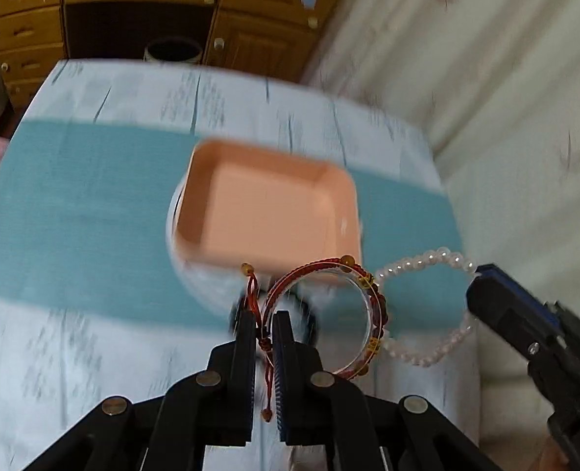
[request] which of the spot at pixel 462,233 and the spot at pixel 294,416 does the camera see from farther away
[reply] spot at pixel 462,233
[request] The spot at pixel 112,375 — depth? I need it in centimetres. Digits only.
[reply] 20.6
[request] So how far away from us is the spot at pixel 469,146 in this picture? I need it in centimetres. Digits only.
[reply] 45.8
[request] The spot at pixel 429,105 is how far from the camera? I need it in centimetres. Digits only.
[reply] 54.4
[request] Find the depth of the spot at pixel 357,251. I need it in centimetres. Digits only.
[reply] 29.3
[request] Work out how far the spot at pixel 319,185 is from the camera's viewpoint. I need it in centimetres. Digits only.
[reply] 35.8
